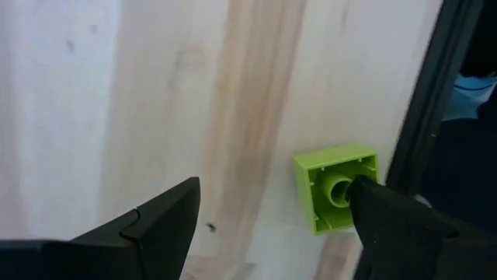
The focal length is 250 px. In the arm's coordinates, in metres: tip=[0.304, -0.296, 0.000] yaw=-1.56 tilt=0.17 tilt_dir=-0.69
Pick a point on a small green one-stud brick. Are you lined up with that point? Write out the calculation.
Small green one-stud brick: at (328, 167)
Where the gripper would land: (268, 176)
Error right in the image ≈ 0.026 m
Error up in the image ≈ 0.007 m
Image right, in the arm's axes = (cos(yaw), sin(yaw)) = (cos(-1.56), sin(-1.56)) = (0.011, -1.000)
Image up, in the arm's axes = (-sin(yaw), cos(yaw)) = (1.000, 0.011)
Move = error right × image right + error up × image up = 0.026 × (0.011, -1.000) + 0.007 × (1.000, 0.011) = (0.007, -0.026) m
Target = tip + move = (0.304, -0.296) + (0.007, -0.026) = (0.311, -0.322) m
Distance to move = √(0.007² + (-0.026)²) = 0.027 m
Lined up (within 0.02 m)? 0.027 ≥ 0.02, so no
